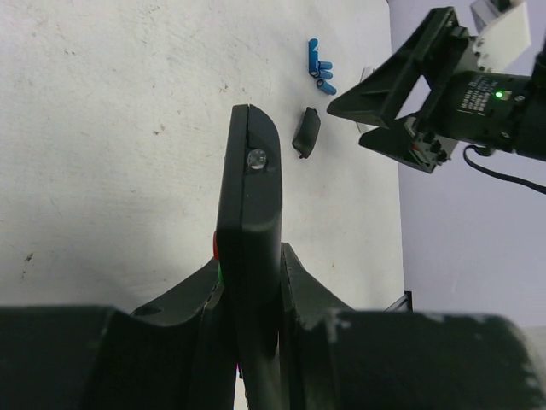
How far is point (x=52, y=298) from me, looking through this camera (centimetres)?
It's about 15.1 cm away.

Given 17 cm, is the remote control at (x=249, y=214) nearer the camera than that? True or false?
true

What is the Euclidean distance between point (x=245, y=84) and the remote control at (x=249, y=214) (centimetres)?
That's roughly 24.0 cm.

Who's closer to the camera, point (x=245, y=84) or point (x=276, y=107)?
Closer: point (x=245, y=84)

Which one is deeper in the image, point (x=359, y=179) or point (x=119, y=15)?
point (x=359, y=179)

